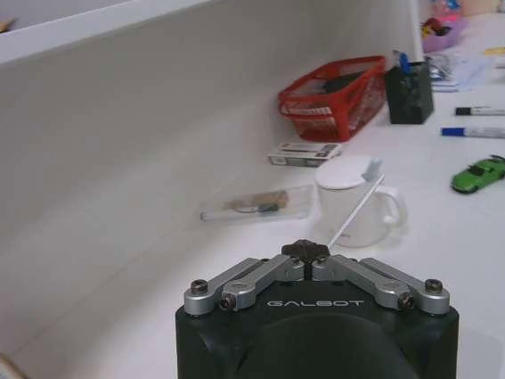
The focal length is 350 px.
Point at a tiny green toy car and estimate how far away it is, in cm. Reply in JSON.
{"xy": [479, 174], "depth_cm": 48.9}
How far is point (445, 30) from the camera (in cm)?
113.1
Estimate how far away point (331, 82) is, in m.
0.889
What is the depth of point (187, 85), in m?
0.626
